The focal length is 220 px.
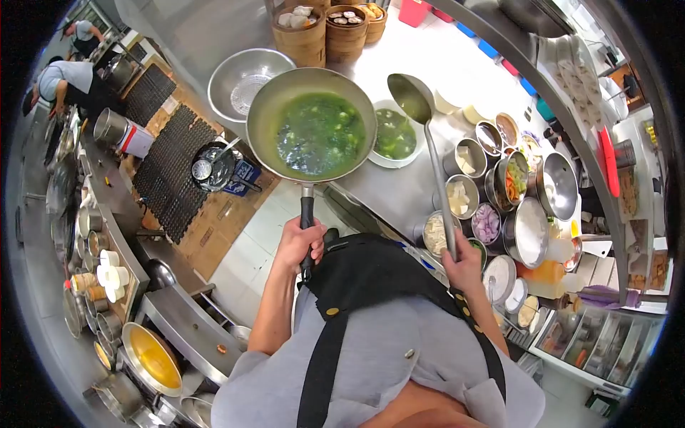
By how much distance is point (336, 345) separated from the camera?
19.1 centimetres

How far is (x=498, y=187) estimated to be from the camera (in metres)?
0.516

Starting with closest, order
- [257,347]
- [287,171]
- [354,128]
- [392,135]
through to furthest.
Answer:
[257,347], [287,171], [354,128], [392,135]

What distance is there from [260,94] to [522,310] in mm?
1023

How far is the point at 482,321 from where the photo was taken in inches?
12.94

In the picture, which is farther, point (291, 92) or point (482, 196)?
point (482, 196)

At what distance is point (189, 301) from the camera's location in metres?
0.821

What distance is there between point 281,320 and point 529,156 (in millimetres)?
952

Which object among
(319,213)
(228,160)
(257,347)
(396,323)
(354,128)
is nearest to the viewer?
(396,323)

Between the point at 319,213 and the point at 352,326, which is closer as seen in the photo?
the point at 352,326

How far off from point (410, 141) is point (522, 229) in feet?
1.448

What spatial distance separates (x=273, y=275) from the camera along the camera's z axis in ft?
1.167

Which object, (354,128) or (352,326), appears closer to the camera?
(352,326)

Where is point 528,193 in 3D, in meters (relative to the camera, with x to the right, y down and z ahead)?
(0.604, -0.049, 0.533)

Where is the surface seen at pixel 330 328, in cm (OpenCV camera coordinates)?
(-1.5, 13.3, 22.0)

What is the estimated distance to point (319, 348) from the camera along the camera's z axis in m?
0.188

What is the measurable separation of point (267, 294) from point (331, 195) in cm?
72.1

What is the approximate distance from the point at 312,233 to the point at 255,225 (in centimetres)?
111.5

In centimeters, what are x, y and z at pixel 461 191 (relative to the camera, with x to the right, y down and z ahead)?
(34.8, -5.1, 59.0)

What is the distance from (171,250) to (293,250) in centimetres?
152.9

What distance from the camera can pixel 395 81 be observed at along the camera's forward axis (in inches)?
14.84

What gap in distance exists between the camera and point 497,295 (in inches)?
21.02

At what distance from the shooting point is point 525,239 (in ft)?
1.650
